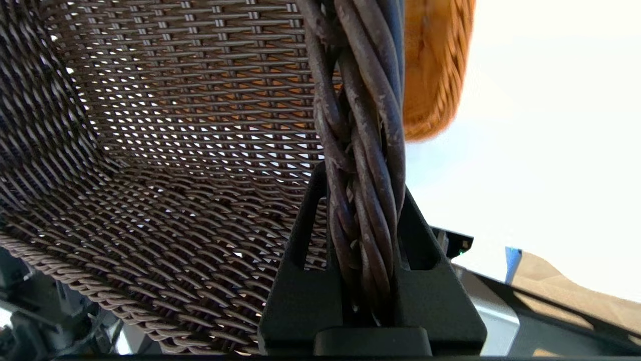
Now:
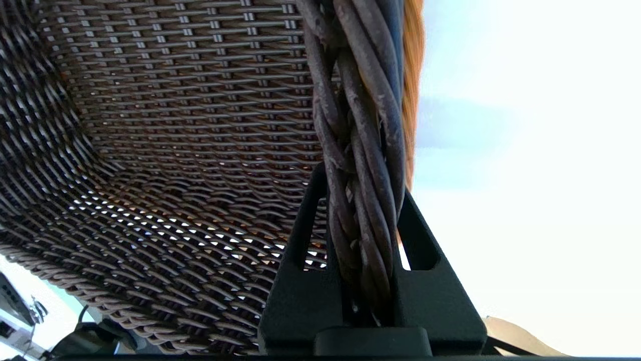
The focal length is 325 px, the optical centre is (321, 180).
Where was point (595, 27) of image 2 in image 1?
out of view
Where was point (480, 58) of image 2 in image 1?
out of view
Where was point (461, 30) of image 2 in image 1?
out of view
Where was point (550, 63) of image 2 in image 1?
out of view
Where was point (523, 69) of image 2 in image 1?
out of view
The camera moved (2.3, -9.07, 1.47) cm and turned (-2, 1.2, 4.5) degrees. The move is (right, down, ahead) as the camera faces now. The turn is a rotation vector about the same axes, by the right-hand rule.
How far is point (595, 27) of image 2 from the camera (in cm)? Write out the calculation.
Same point in image 1: out of view, so can't triangulate
Depth by eye ~ 20.4 cm
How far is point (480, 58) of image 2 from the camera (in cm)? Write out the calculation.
Same point in image 1: out of view, so can't triangulate
Depth by eye ~ 23.7 cm
